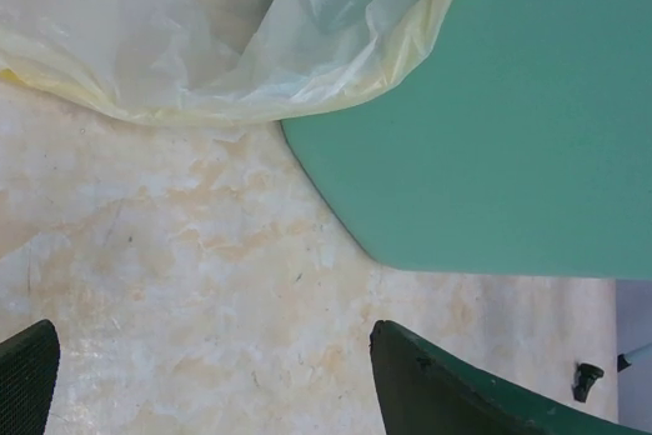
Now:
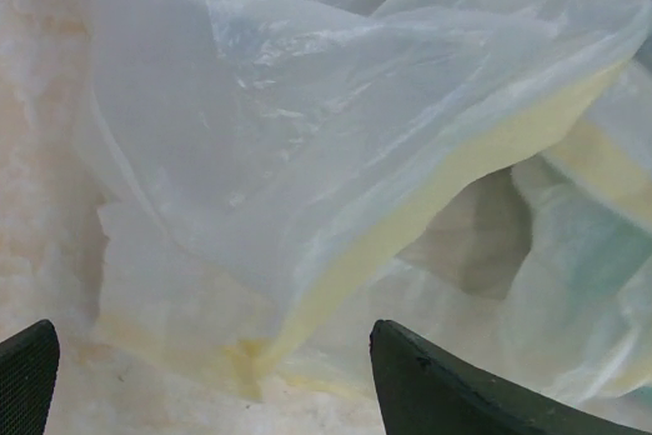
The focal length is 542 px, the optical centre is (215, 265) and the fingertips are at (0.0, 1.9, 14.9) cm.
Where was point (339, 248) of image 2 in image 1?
out of view
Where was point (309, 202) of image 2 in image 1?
out of view
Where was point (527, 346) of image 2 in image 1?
[286, 53]
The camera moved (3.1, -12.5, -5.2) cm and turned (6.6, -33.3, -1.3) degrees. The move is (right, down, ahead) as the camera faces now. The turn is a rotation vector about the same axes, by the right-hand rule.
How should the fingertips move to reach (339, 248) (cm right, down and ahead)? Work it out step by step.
Same point in image 1: out of view, so can't triangulate
Depth ≈ 23.6 cm
Right of the camera = (x − centre x) × depth ÷ focal length = (339 − 215) × 23.6 ÷ 542 = 5.4 cm
Down from the camera = (y − centre y) × depth ÷ focal length = (248 − 265) × 23.6 ÷ 542 = -0.7 cm
Offset = (right, down, depth) − fingertips = (5.4, -0.7, 23.6) − (0.0, 1.9, 14.9) = (5.4, -2.6, 8.7) cm
Between the fingers? no
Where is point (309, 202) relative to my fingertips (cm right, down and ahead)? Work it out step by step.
Same point in image 1: out of view, so can't triangulate
Depth ≈ 24.2 cm
Right of the camera = (x − centre x) × depth ÷ focal length = (309 − 215) × 24.2 ÷ 542 = 4.2 cm
Down from the camera = (y − centre y) × depth ÷ focal length = (202 − 265) × 24.2 ÷ 542 = -2.8 cm
Offset = (right, down, depth) − fingertips = (4.2, -2.8, 24.2) − (0.0, 1.9, 14.9) = (4.2, -4.7, 9.3) cm
Between the fingers? no
